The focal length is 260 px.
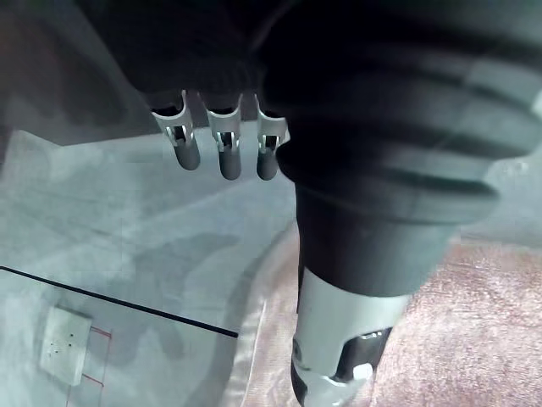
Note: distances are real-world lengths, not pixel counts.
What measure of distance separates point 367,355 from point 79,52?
26.4cm

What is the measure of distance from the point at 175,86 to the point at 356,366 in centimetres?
11.0

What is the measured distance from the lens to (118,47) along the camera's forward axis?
6.9 centimetres

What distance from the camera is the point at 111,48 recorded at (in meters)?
0.07

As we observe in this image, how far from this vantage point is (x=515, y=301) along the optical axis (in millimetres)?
159

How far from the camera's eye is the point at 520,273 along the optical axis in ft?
0.52

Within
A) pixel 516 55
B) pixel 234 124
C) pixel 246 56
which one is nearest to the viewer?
pixel 516 55

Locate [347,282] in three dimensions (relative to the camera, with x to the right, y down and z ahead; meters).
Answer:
(0.019, 0.019, 0.070)

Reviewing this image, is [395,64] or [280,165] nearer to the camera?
[395,64]

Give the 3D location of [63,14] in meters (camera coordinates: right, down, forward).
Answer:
(-0.134, -0.123, 0.154)

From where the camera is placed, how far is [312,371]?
9.6 centimetres

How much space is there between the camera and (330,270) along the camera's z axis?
71mm

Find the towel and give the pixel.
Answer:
[475, 331]

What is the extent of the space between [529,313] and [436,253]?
6.19 inches

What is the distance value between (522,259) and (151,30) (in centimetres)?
21.9

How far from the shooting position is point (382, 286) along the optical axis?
0.07 m

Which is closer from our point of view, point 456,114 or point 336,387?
point 456,114

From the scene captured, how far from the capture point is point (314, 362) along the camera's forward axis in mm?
94
